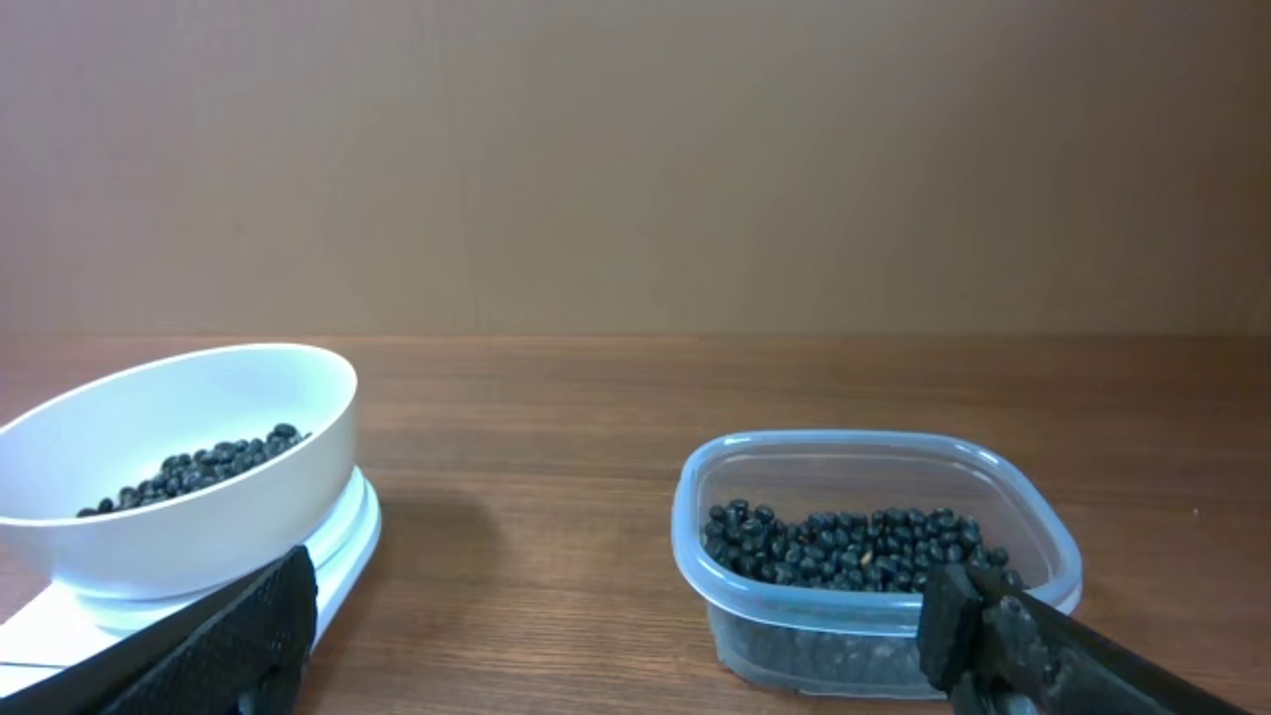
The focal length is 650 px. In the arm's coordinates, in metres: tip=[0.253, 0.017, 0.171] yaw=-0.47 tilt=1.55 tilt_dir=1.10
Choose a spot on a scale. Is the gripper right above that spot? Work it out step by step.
Scale: pixel (64, 626)
Going straight down, the gripper lands: below the picture
Gap right in the picture ≈ -0.273 m
Gap up in the picture ≈ 0.144 m
Picture right, in the arm's axes = (cos(yaw), sin(yaw)) = (cos(-0.47), sin(-0.47)) = (0.892, -0.453)
Picture up, in the arm's axes = (-sin(yaw), cos(yaw)) = (0.453, 0.892)
Move = gap right × picture right + gap up × picture up = -0.273 × (0.892, -0.453) + 0.144 × (0.453, 0.892) = (-0.178, 0.252) m
Goal = tip + move = (0.253, 0.017) + (-0.178, 0.252) = (0.075, 0.269) m
Length of the move = √((-0.178)² + 0.252²) = 0.309 m
Lined up (within 0.02 m)? 0.309 ≥ 0.02, so no
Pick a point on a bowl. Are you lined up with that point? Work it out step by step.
Bowl: pixel (86, 445)
Going straight down, the gripper lands: below the picture
Gap right in the picture ≈ -0.299 m
Gap up in the picture ≈ 0.217 m
Picture right, in the arm's axes = (cos(yaw), sin(yaw)) = (cos(-0.47), sin(-0.47)) = (0.892, -0.453)
Picture up, in the arm's axes = (-sin(yaw), cos(yaw)) = (0.453, 0.892)
Move = gap right × picture right + gap up × picture up = -0.299 × (0.892, -0.453) + 0.217 × (0.453, 0.892) = (-0.168, 0.329) m
Goal = tip + move = (0.253, 0.017) + (-0.168, 0.329) = (0.085, 0.346) m
Length of the move = √((-0.168)² + 0.329²) = 0.369 m
Lined up (within 0.02 m)? 0.369 ≥ 0.02, so no
